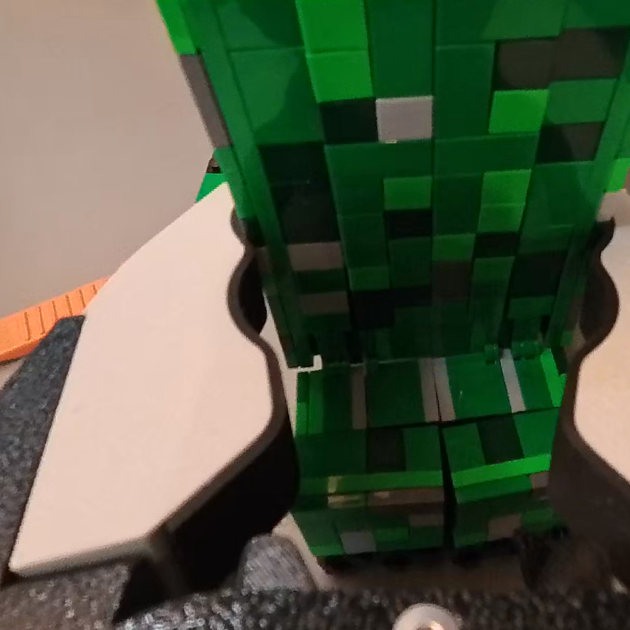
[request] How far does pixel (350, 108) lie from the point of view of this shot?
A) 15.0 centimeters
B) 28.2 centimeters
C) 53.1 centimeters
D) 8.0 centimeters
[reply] D)
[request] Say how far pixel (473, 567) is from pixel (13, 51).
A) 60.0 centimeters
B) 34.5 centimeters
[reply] B)
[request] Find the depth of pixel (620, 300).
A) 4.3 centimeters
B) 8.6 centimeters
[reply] B)
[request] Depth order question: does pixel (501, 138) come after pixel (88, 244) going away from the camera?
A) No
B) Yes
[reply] A)
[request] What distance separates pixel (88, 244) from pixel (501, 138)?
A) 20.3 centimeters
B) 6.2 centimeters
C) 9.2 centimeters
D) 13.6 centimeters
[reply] A)
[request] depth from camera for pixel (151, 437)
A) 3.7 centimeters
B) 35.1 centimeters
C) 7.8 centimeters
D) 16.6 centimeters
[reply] C)
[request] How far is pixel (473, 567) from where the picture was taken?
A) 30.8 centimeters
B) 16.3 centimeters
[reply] B)
